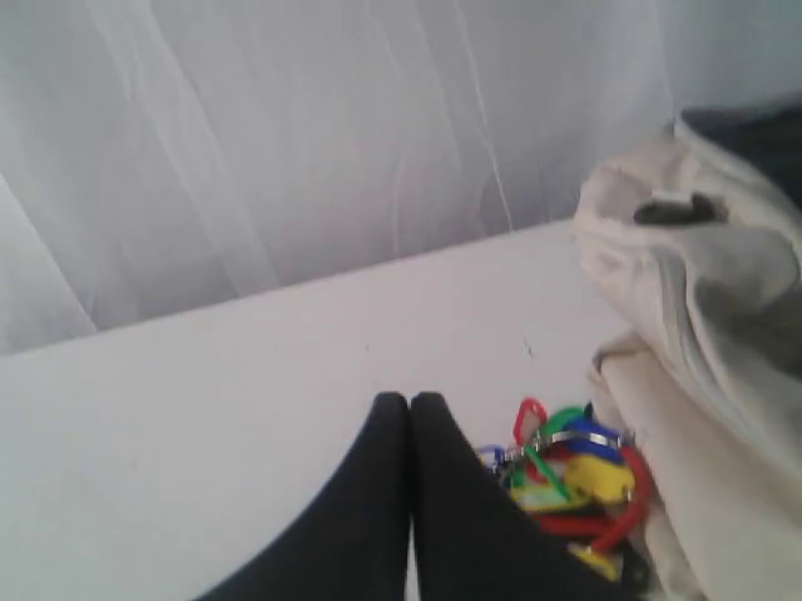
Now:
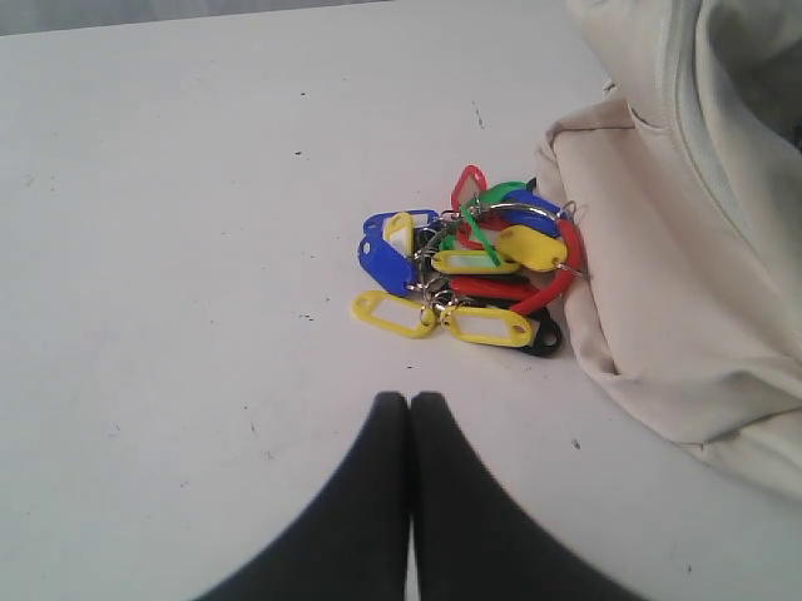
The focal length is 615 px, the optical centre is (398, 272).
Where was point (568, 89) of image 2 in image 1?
[603, 309]
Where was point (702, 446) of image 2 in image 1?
out of view
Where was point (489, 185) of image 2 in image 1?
[548, 416]
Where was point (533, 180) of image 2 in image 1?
[589, 406]
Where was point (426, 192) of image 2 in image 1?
[489, 430]
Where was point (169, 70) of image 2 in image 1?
[253, 341]
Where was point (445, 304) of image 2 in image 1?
hidden
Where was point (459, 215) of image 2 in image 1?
[524, 453]
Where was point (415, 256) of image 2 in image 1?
hidden
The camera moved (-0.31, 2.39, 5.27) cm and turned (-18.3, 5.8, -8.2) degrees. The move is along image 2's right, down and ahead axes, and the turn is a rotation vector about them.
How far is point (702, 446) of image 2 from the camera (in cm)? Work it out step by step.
Match in image 1: out of view, so can't triangulate
Estimated depth: about 24.5 cm
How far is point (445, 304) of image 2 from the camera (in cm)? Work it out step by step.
Match in image 1: hidden, so can't triangulate
Estimated depth: about 31.1 cm
